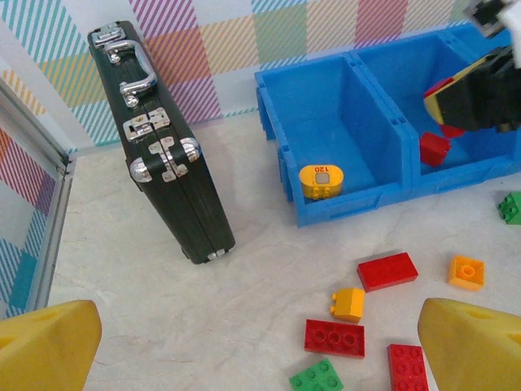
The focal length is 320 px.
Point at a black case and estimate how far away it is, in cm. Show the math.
Position in the image: (165, 159)
Endpoints: (125, 155), (190, 130)
Apparent size = sqrt((190 - 125)^2 + (155 - 130)^2) = 70 px
Actual size ≈ 6.1 cm
Depth = focal length * actual size / apparent size = 320 * 6.1 / 70 = 27.9 cm
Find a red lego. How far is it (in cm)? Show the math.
Position in the image: (335, 338)
Endpoints: (305, 335), (364, 342)
Apparent size = sqrt((364 - 305)^2 + (342 - 335)^2) = 59 px
Actual size ≈ 6.4 cm
Depth = focal length * actual size / apparent size = 320 * 6.4 / 59 = 34.7 cm
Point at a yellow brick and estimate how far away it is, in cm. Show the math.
Position in the image: (348, 309)
Endpoints: (345, 319), (349, 289)
Apparent size = sqrt((349 - 345)^2 + (319 - 289)^2) = 30 px
Actual size ≈ 3.4 cm
Depth = focal length * actual size / apparent size = 320 * 3.4 / 30 = 36.3 cm
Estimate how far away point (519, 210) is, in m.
0.398
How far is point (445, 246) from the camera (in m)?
0.415
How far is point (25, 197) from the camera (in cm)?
54.1
